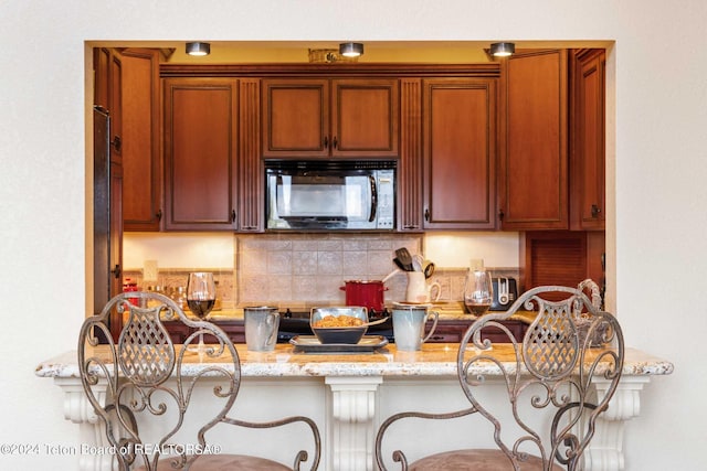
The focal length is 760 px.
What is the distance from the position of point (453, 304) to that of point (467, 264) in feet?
0.96

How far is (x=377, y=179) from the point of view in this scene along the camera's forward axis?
432 centimetres

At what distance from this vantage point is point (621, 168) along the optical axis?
2.37 metres

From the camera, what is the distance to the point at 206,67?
4.30m

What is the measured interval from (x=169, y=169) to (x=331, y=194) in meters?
0.94

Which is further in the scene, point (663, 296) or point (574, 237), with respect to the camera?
point (574, 237)

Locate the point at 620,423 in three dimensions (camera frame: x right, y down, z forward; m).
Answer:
(0.76, 0.53, 2.15)

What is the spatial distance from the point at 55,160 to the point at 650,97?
1.86 meters

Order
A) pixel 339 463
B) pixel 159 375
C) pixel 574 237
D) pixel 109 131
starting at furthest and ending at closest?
pixel 574 237
pixel 109 131
pixel 339 463
pixel 159 375

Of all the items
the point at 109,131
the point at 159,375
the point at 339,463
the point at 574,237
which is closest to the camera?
the point at 159,375

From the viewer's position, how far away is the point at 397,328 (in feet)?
7.37

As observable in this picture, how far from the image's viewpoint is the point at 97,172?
2811mm

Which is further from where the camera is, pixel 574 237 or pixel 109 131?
pixel 574 237

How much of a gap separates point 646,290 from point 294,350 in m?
1.11

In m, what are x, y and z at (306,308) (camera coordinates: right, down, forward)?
(-0.28, 0.44, 4.54)

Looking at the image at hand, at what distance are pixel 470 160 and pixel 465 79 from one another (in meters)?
0.46

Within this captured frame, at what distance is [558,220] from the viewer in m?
3.82

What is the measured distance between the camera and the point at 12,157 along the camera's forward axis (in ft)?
7.68

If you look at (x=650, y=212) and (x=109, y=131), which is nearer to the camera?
(x=650, y=212)

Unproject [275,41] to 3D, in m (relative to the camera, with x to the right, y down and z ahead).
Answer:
(-0.24, -0.61, 2.38)

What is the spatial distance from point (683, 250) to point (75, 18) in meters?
2.03

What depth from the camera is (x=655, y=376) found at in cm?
238

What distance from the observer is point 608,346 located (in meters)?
2.34
